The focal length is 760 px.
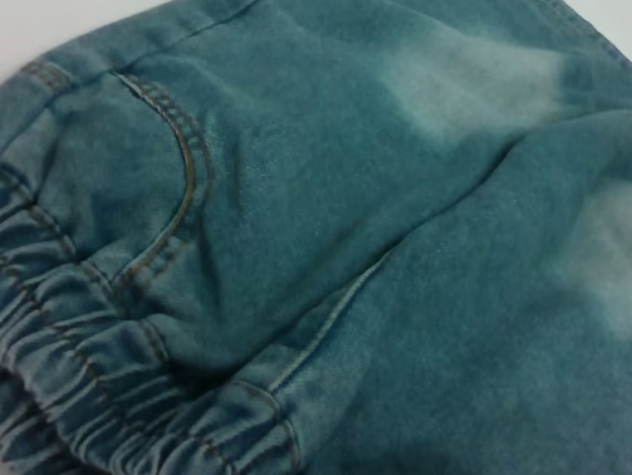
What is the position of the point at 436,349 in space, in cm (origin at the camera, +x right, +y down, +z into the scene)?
(4.3, 4.0, 27.8)

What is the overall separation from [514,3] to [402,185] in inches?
9.82

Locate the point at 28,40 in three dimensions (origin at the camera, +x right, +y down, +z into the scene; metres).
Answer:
(-0.113, -0.077, 0.300)

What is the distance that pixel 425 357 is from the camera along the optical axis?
273 millimetres

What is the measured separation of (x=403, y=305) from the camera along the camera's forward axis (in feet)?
0.895

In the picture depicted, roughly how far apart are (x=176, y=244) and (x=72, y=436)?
0.075 m

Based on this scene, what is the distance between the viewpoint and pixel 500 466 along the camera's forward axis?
0.879ft

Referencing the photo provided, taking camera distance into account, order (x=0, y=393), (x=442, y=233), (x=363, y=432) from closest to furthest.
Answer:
(x=0, y=393) → (x=363, y=432) → (x=442, y=233)

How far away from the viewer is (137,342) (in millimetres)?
222

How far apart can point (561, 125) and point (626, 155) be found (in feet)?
0.195

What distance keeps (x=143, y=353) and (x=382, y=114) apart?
0.181 m

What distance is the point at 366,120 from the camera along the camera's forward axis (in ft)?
1.138

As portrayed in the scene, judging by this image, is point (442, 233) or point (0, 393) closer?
point (0, 393)

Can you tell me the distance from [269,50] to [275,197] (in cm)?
9.1

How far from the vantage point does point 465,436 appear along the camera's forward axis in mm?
266

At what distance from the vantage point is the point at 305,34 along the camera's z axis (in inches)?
14.42

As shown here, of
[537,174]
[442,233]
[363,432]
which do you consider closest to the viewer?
[363,432]

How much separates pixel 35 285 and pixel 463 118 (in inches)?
9.41

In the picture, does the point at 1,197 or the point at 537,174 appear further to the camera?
the point at 537,174

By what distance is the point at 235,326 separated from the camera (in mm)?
248

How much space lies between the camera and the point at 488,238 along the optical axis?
31.0 cm

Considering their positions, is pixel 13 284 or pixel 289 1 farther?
pixel 289 1

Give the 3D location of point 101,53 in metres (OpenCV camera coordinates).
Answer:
(-0.084, -0.072, 0.299)
